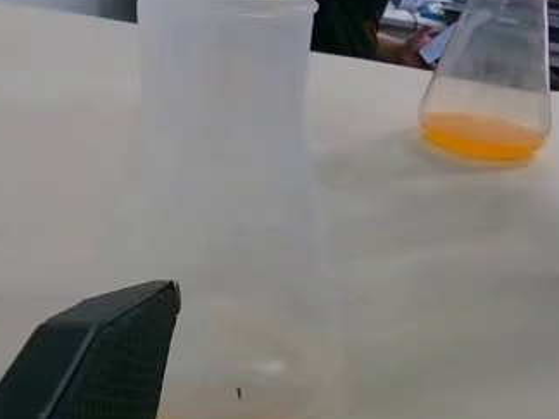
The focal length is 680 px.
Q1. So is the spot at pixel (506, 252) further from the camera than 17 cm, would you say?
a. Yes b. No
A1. a

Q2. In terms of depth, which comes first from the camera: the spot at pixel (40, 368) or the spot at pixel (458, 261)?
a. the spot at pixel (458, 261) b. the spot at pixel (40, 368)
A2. b

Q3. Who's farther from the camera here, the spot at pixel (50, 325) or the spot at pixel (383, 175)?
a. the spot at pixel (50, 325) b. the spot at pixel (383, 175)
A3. b

